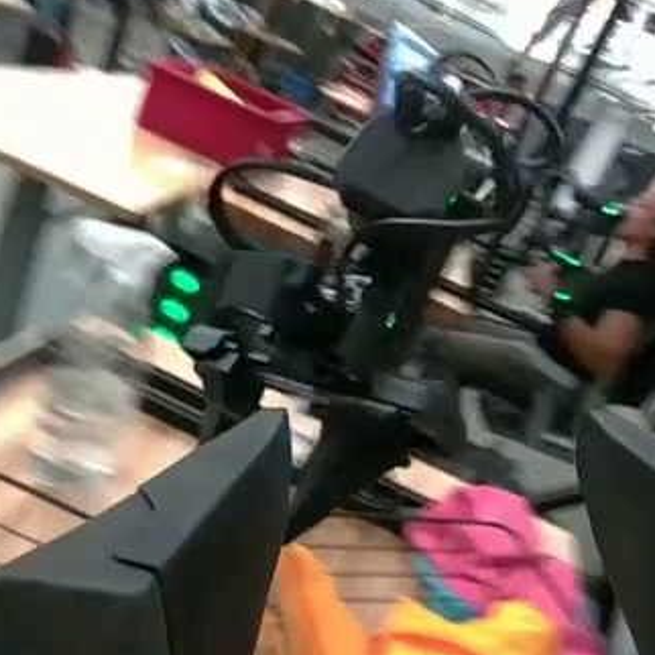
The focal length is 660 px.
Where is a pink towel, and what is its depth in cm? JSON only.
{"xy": [493, 560], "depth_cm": 69.8}
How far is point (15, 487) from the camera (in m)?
0.598
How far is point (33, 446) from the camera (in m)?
0.647
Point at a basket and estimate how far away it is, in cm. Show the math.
Pixel: (230, 131)
Endpoints: (149, 83), (287, 147)
Span in pixels = √((287 - 149)² + (147 - 83)²) = 152 px
Actual span ≈ 47.4 cm
Depth = focal length × actual span / span in pixels = 660 × 47.4 / 152 = 205.8 cm
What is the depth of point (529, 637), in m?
0.543
